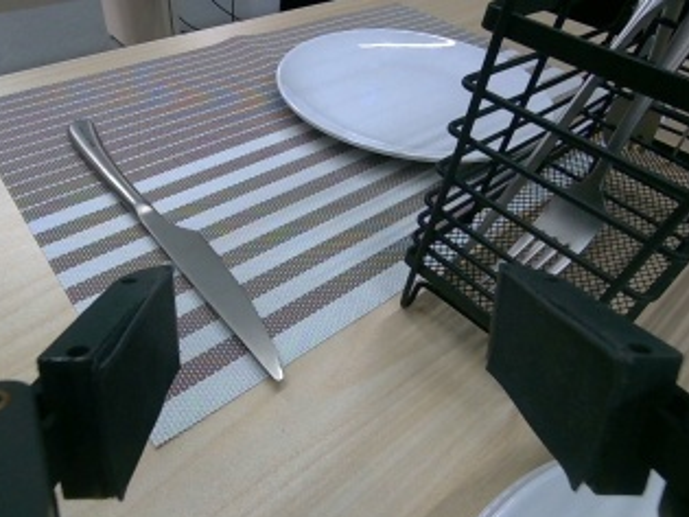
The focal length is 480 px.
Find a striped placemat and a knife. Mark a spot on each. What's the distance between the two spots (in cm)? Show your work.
Striped placemat: at (300, 204), depth ≈ 27.5 cm
Knife: at (197, 261), depth ≈ 23.2 cm
Difference across the image ≈ 6.0 cm
Depth difference = 27.5 - 23.2 = 4.3 cm
Distance = √(difference across the image² + depth difference²) = √(6.0² + 4.3²) = 7.4 cm
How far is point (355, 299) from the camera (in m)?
0.228
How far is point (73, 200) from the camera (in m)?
0.267
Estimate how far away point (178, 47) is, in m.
0.415
